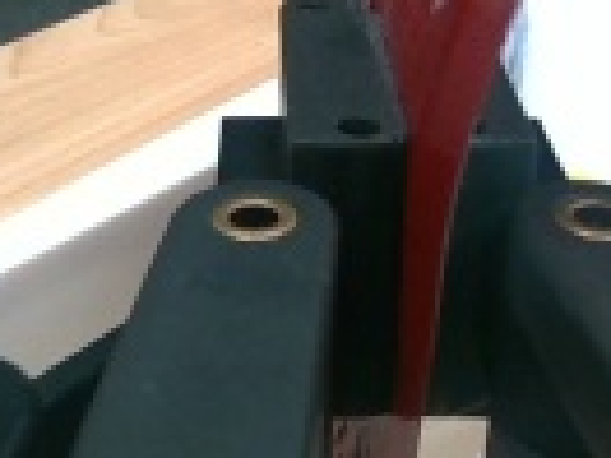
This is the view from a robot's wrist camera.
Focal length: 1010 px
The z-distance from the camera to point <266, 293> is 7.0 centimeters.
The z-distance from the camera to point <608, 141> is 35.9 centimeters.
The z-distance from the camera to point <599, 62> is 39.2 centimeters.
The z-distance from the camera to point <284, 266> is 7.2 centimeters.
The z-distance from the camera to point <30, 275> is 17.4 centimeters.
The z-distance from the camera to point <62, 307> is 18.2 centimeters.
